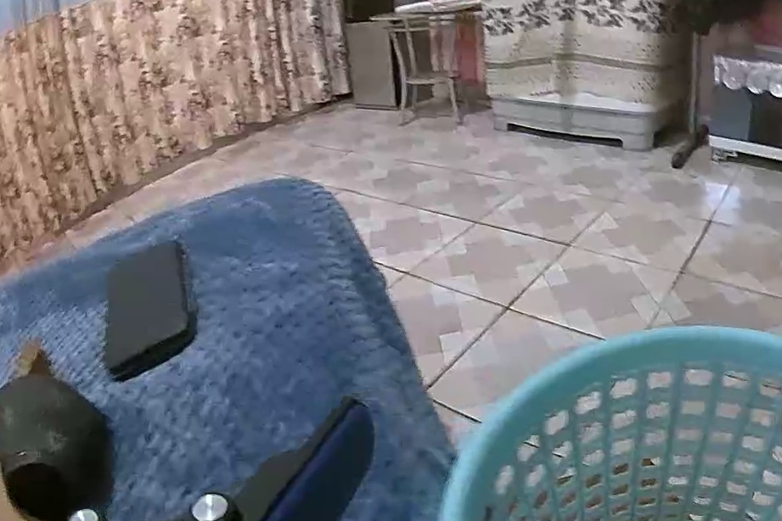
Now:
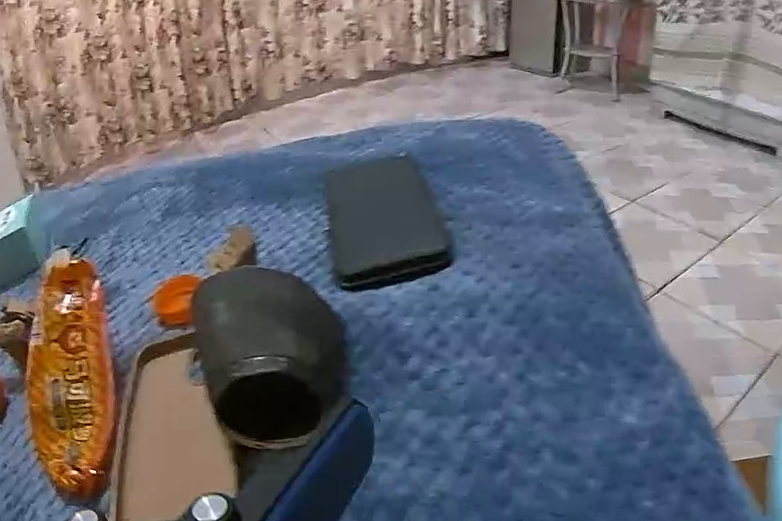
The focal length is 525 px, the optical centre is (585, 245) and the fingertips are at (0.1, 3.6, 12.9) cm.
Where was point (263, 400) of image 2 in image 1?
[30, 490]
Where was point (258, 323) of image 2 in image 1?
[27, 424]
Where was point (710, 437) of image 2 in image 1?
[398, 486]
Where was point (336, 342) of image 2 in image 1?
[88, 431]
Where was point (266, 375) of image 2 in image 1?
[24, 468]
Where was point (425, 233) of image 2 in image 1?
[173, 315]
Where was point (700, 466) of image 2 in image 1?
[375, 519]
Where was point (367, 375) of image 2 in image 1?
[125, 456]
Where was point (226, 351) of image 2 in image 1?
[8, 451]
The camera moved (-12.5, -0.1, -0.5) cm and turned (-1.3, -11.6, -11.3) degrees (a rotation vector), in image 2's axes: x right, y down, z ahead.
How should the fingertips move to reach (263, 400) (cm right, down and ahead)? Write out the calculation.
Match in image 1: (30, 490)
Lens distortion: too large to triangulate
Estimated depth ≈ 20.4 cm
Right of the camera ≈ -15.1 cm
Down from the camera ≈ 7.3 cm
Offset = (right, down, depth) - fingertips = (-15.1, 7.3, 20.4) - (0.1, 3.6, 12.9) = (-15.2, 3.7, 7.5) cm
Between the fingers? no
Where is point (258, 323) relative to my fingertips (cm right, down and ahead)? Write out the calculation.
Match in image 1: (27, 424)
Lens distortion: too large to triangulate
Estimated depth ≈ 19.4 cm
Right of the camera ≈ -14.2 cm
Down from the camera ≈ 3.4 cm
Offset = (right, down, depth) - fingertips = (-14.2, 3.4, 19.4) - (0.1, 3.6, 12.9) = (-14.3, -0.2, 6.5) cm
Between the fingers? no
